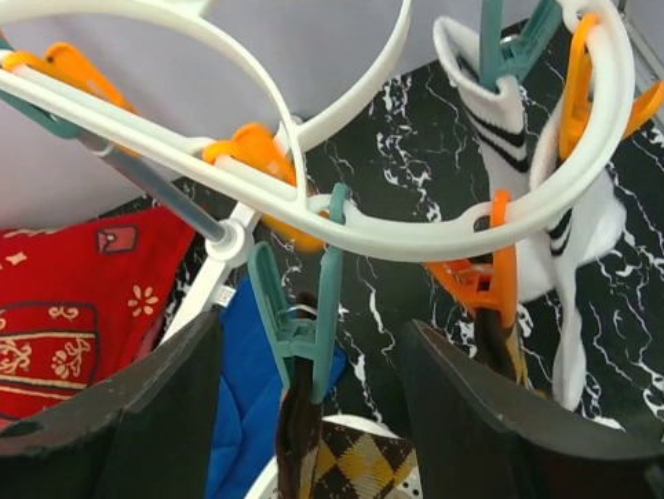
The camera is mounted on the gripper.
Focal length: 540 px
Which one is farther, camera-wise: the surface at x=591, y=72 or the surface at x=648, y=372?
surface at x=648, y=372
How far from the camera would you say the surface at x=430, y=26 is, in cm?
65.3
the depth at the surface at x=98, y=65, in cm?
56.3
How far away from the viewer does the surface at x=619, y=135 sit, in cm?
15.1
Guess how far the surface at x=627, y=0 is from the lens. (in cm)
64.7
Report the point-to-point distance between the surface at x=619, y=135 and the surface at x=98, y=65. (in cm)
55.0
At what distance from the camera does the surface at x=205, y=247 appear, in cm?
70.8
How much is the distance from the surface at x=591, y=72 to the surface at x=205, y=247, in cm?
59.6
